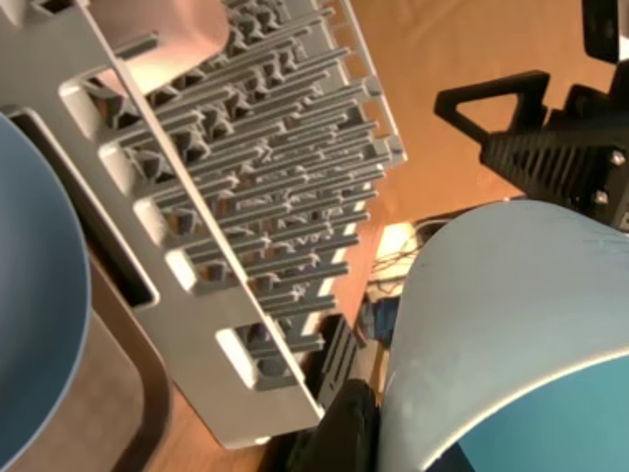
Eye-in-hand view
point (x=146, y=332) vs point (x=474, y=156) farther ... point (x=474, y=156)
point (x=133, y=414) camera range (m) ... 0.391
direct distance point (x=133, y=414)–point (x=474, y=156) (m) ... 0.676
point (x=588, y=419) observed depth (m) ... 0.113
point (x=144, y=298) distance from viewpoint (m) ... 0.389
